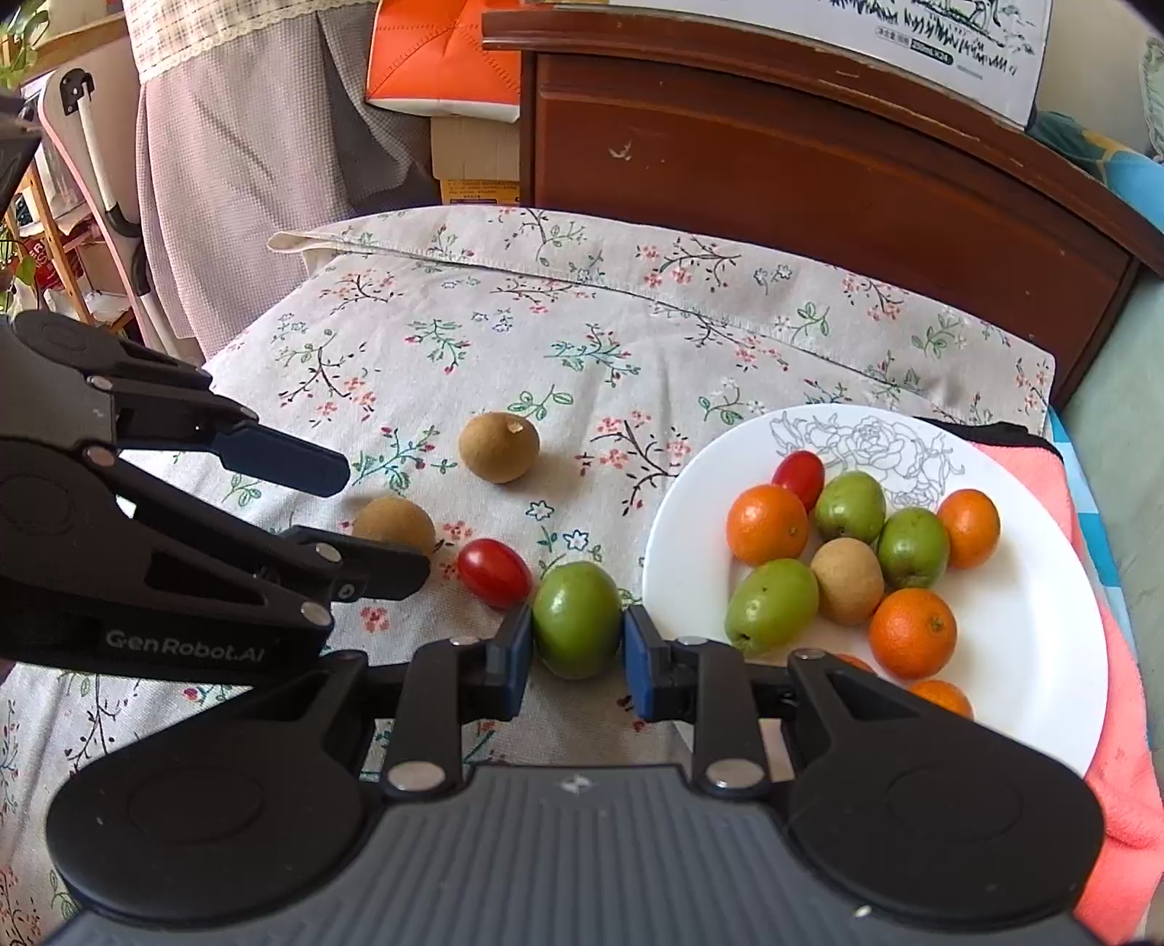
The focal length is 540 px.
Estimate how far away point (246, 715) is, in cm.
6.5
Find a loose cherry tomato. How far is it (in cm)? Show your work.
Position in the image: (496, 572)
Edges: (476, 596), (515, 551)
Size in the image = √((515 − 476)² + (596 − 551)²) = 60 px
Actual size ≈ 2.0 cm
Depth = focal length × actual size ÷ size in the image = 540 × 2.0 ÷ 60 = 18.0 cm
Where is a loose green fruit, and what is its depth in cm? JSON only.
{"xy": [576, 618], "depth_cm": 13.3}
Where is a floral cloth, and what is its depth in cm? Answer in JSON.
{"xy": [582, 348], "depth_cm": 27.3}
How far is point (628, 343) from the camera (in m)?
0.28
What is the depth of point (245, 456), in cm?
16.5
